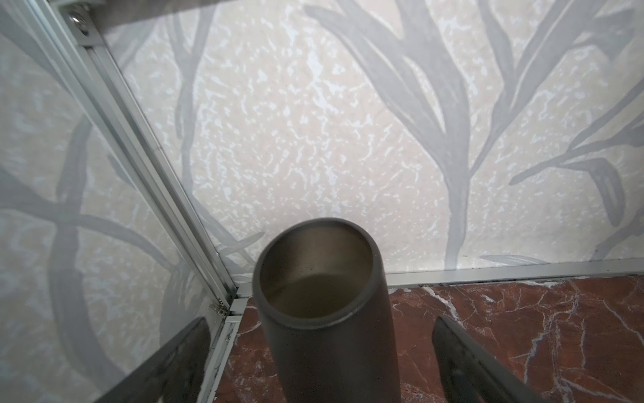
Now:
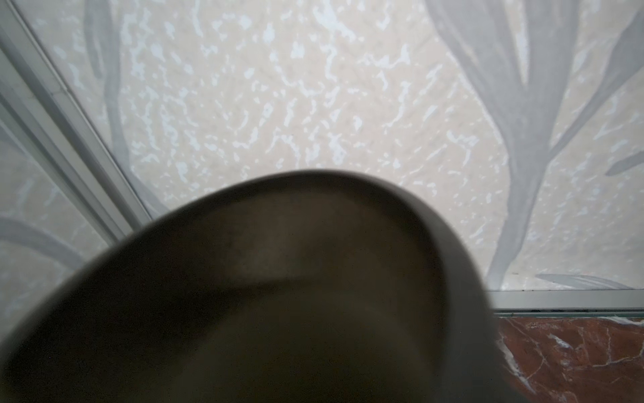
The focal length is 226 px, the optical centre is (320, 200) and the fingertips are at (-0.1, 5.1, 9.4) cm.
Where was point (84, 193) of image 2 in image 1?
[165, 211]
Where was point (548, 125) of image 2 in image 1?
[464, 155]
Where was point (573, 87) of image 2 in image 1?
[474, 134]
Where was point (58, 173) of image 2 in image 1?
[153, 198]
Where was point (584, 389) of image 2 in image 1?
[497, 325]
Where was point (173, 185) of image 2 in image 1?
[220, 203]
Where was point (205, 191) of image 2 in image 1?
[242, 206]
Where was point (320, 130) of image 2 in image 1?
[319, 164]
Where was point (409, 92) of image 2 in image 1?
[374, 140]
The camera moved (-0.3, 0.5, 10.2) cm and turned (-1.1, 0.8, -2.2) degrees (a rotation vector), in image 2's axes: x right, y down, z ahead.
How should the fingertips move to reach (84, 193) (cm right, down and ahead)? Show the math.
Match in image 1: (165, 211)
Lens distortion: small
Corrected for the turn = (165, 211) rotated by (1.1, -0.8, 2.2) degrees = (160, 201)
Disparity in x = 160 − 84 = 76 px
Pixels from centre = 160 − 320 = -160 px
Depth = (focal length × move right − pixels from centre × move ahead) ÷ disparity = (226 × (-0.3) − (-160) × 10.2) ÷ 76 = (-67.8 − (-1632)) ÷ 76 = 1564.2 ÷ 76 = 20.6 cm
Right of the camera = (x − centre x) × depth ÷ focal length = (84 − 320) × 20.6 ÷ 226 = -21.5 cm
Down from the camera = (y − centre y) × depth ÷ focal length = (193 − 200) × 20.6 ÷ 226 = -0.6 cm
Offset = (right, down, depth) − fingertips = (-21.5, -0.6, 20.6) − (-0.1, 5.1, 9.4) = (-21.4, -5.7, 11.2) cm
Would the fingertips close on that exact spot? no
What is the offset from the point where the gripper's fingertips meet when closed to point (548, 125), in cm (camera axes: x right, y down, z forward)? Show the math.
Match in image 1: (464, 155)
Lens distortion: small
Corrected for the turn = (464, 155) rotated by (1.1, -0.8, 2.2) degrees = (462, 156)
Disparity in x = 462 − 548 = -86 px
Pixels from centre = 462 − 320 = 142 px
Depth = (focal length × move right − pixels from centre × move ahead) ÷ disparity = (226 × (-0.3) − 142 × 10.2) ÷ (-86) = (-67.8 − 1448.4) ÷ (-86) = -1516.2 ÷ (-86) = 17.6 cm
Right of the camera ≈ 17.8 cm
Down from the camera ≈ -5.6 cm
Offset = (right, down, depth) − fingertips = (17.8, -5.6, 17.6) − (-0.1, 5.1, 9.4) = (17.9, -10.7, 8.2) cm
Would the fingertips close on that exact spot? no
